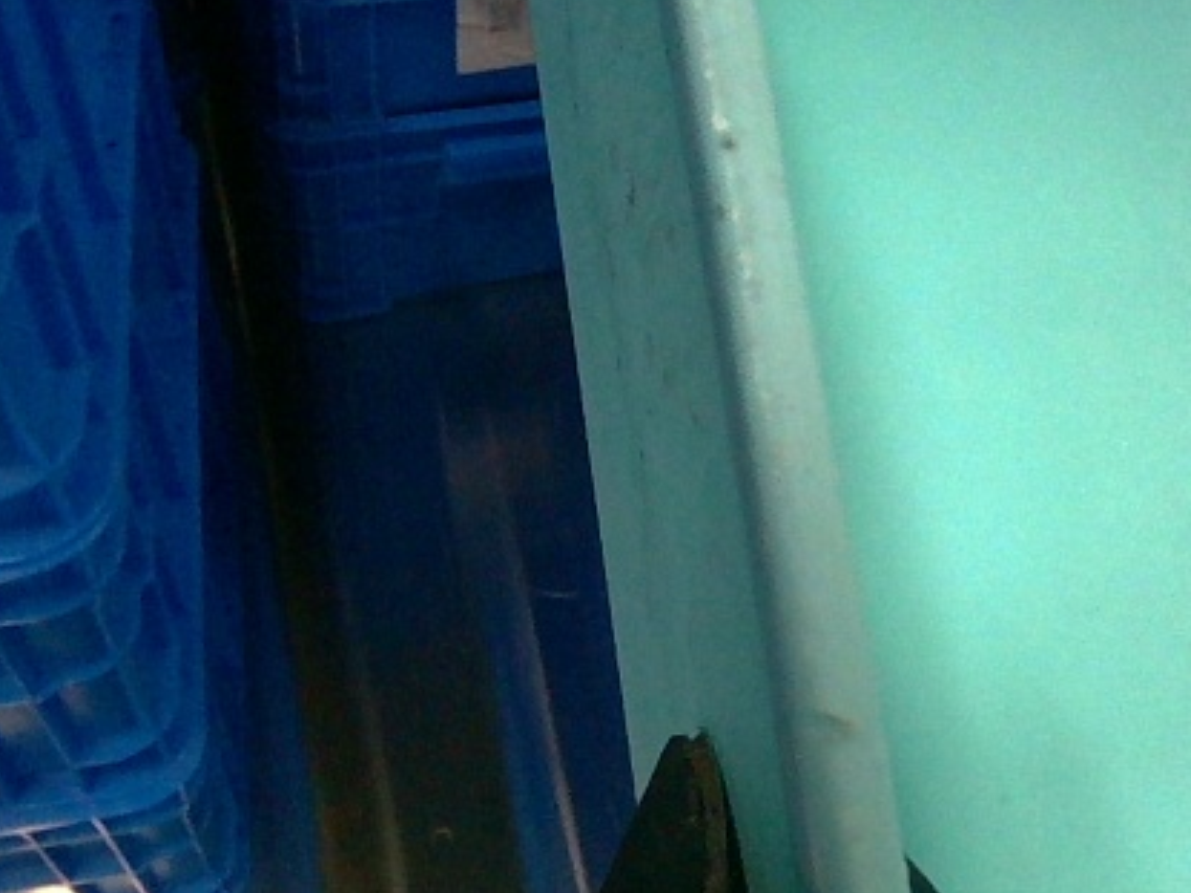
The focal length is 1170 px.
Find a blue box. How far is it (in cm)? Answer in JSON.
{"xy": [437, 202], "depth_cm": 69.8}
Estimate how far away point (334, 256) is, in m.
0.68
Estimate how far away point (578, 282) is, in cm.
13.0
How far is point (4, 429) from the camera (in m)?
0.28
